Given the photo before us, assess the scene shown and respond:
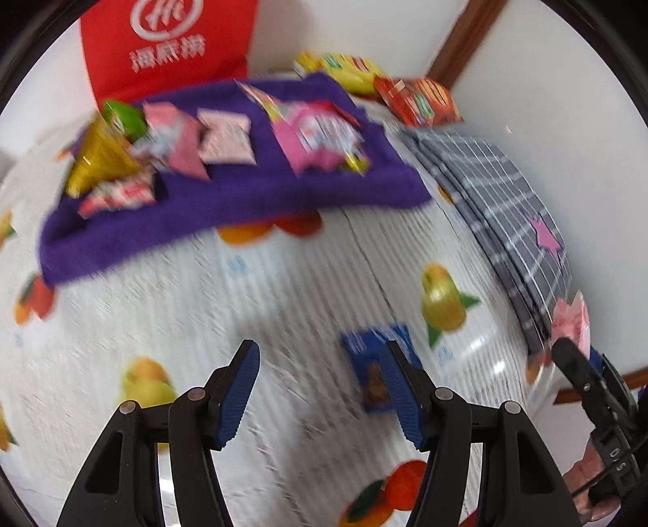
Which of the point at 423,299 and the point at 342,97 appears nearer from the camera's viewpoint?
the point at 423,299

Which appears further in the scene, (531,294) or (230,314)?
(531,294)

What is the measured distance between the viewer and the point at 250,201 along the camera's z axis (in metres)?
0.164

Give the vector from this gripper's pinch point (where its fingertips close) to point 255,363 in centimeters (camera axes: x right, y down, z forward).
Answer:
(-3.0, 0.3, -2.1)

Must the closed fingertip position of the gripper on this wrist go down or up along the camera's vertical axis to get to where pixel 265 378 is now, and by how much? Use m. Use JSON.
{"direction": "down", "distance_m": 0.025}

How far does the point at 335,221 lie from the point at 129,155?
0.185 metres

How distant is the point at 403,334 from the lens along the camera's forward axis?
0.174 metres

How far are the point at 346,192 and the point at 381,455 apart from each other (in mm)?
201

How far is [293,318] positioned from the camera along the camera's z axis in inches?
6.48

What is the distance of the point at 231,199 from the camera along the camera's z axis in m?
0.155

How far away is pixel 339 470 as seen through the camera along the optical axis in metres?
0.127

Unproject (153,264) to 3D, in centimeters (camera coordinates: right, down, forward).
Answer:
(-12.3, -1.3, 15.4)

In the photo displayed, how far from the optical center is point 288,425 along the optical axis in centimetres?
13.5

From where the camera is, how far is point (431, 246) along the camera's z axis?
8.75 inches

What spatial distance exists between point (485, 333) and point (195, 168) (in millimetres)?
300

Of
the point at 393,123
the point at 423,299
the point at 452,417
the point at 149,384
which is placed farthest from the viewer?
the point at 393,123

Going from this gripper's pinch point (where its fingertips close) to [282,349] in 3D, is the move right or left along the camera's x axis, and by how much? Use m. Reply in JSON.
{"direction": "left", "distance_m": 0.024}

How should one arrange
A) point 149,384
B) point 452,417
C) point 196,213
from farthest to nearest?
1. point 196,213
2. point 149,384
3. point 452,417

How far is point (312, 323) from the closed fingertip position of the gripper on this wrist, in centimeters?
3.7

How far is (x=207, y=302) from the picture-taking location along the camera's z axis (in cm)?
15.5

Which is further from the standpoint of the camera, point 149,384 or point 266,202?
point 266,202

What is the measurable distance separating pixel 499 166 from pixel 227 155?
17.11 inches

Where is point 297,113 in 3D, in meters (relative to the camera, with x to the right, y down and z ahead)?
(-0.018, -0.132, 0.163)

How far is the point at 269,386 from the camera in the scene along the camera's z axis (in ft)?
0.468

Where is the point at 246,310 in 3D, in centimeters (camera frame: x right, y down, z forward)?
(-4.8, 1.9, 15.9)

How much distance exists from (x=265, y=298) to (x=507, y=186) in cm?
40.9

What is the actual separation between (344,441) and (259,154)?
0.251 meters
